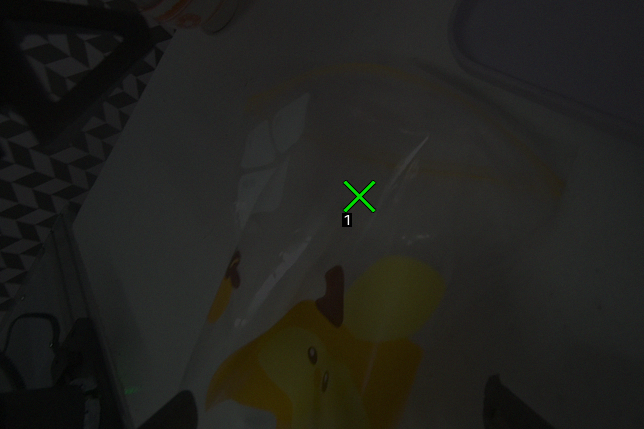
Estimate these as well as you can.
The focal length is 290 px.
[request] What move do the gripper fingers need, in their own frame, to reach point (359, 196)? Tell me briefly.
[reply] Looks like 25 millimetres right, 31 millimetres up and 102 millimetres forward.
